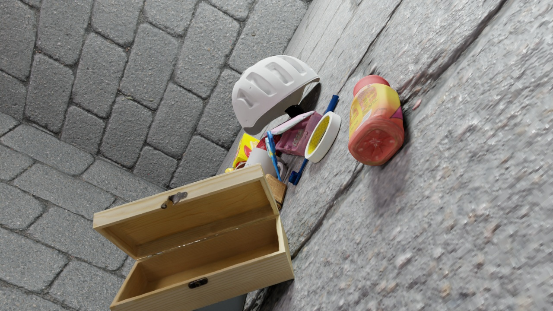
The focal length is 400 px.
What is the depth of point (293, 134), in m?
0.835
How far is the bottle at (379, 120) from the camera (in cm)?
47.2
